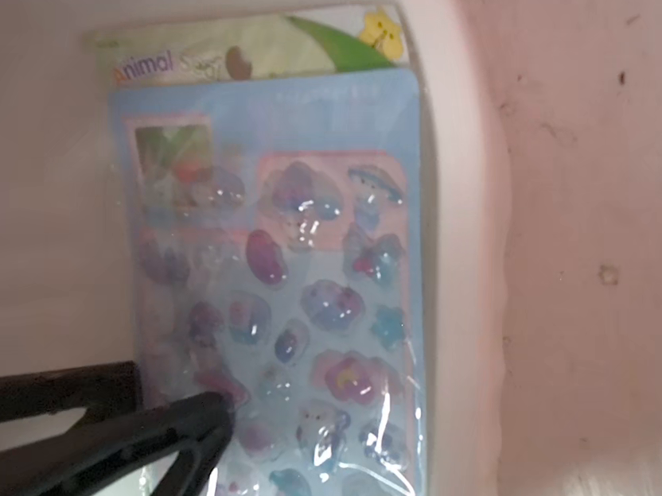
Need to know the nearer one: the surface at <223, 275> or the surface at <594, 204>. the surface at <594, 204>
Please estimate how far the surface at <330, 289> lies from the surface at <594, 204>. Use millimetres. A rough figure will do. 66 mm
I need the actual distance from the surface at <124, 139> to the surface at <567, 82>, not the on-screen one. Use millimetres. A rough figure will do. 116 mm
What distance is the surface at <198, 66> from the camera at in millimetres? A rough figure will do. 143 mm
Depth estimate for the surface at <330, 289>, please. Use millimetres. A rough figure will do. 137 mm
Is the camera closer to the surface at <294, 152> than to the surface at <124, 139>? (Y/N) Y
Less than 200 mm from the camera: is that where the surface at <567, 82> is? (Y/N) Y
